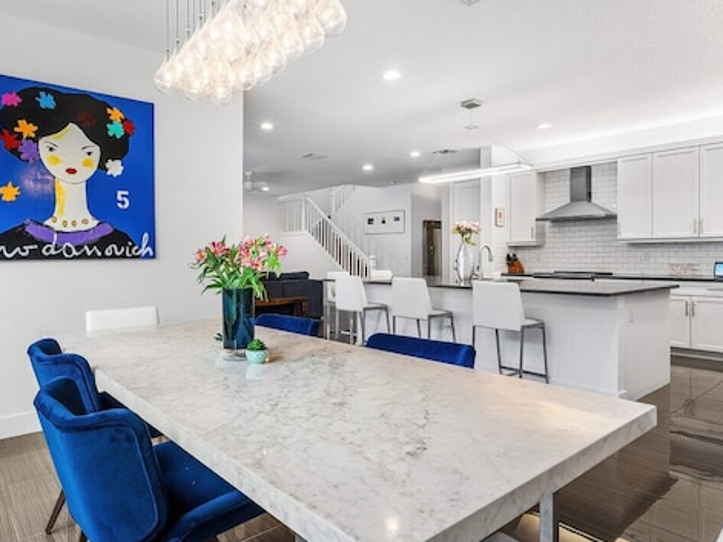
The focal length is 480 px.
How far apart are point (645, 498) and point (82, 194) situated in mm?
3838

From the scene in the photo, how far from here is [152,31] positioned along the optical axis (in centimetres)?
326

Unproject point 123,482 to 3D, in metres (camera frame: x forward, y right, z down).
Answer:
(1.02, -0.54, 0.48)

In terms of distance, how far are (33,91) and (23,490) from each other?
2499mm

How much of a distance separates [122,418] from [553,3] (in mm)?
3404

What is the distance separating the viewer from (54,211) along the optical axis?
10.2 feet

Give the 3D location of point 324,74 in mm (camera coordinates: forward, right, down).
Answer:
(4145, -336, -1715)

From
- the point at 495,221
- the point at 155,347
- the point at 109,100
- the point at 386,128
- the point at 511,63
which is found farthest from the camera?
the point at 495,221

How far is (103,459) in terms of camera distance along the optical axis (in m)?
1.00

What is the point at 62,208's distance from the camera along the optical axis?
10.3ft

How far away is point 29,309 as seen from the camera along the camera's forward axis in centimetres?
304

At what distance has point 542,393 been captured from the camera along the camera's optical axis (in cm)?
141

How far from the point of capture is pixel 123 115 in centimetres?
343

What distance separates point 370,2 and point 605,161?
4677 millimetres

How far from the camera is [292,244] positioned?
10.5 meters

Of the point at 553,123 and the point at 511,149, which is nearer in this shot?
the point at 553,123

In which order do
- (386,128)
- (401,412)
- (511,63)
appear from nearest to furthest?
(401,412) < (511,63) < (386,128)

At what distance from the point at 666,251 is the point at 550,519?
20.3 ft

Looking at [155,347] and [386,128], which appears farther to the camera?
[386,128]

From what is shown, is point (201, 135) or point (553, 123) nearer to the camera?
point (201, 135)

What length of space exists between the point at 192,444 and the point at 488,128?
577 cm

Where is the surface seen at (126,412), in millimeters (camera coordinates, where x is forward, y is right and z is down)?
(1056, -547, 328)

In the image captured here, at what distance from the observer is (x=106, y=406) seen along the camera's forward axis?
1990 millimetres
